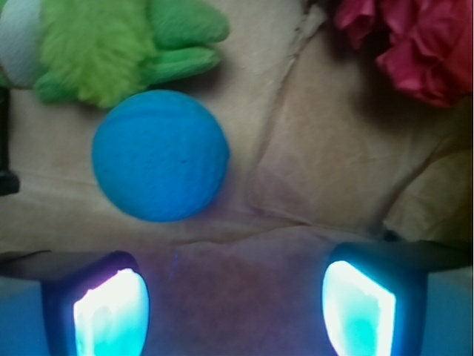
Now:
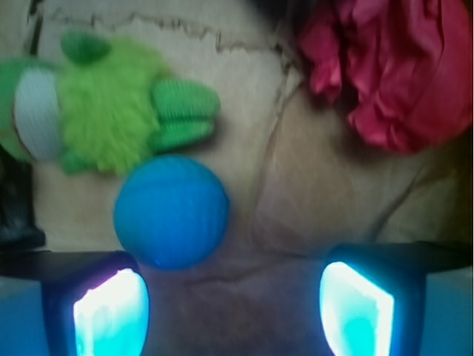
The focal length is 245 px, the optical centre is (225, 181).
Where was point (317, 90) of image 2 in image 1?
[343, 24]
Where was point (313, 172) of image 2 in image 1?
[326, 130]
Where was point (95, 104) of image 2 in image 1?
[81, 15]
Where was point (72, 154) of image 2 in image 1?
[50, 77]
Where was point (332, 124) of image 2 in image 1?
[352, 78]
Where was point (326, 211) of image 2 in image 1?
[335, 177]
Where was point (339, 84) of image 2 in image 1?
[371, 18]
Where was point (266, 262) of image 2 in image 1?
[264, 228]
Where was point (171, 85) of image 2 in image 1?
[173, 0]
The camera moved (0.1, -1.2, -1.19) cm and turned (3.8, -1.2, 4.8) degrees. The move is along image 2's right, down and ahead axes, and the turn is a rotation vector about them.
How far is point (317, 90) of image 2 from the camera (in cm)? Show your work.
Same point in image 1: (343, 24)
Lens distortion: too large to triangulate
Estimated depth ~ 7.9 cm
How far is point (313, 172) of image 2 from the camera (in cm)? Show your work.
Same point in image 1: (326, 130)
Lens distortion: small
Corrected for the turn = (326, 130) rotated by (-3.8, 1.2, -4.8) degrees = (327, 138)
Parallax in y = 138 - 172 = -34 px
Pixels from centre = 138 - 181 = -43 px
Depth = (focal length * move down - pixels from centre * move ahead) / parallax = (245 * (-1.2) - (-43) * (-1.19)) / (-34) = (-294 - 51.17) / (-34) = -345.17 / (-34) = 10.2 cm
